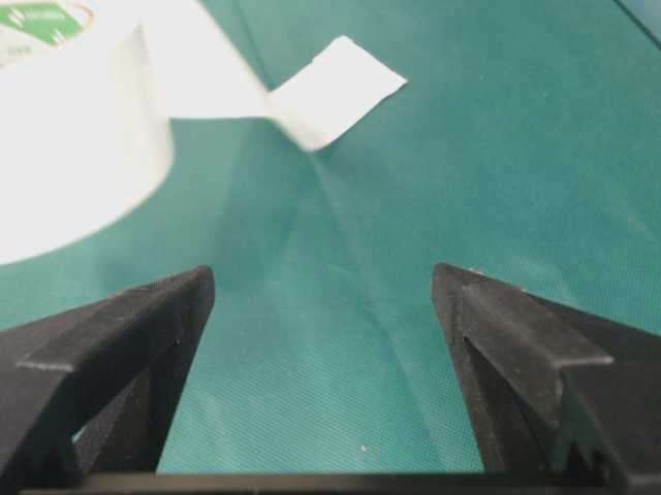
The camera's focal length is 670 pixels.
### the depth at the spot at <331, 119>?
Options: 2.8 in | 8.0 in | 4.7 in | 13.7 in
13.7 in

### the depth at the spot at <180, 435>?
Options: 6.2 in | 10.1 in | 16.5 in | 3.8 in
10.1 in

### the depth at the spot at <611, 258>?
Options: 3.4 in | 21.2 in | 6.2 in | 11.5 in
11.5 in

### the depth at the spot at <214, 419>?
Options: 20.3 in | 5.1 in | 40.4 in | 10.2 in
10.2 in

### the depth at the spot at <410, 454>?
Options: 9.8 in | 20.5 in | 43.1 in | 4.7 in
9.8 in

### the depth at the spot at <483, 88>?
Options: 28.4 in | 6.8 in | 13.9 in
13.9 in

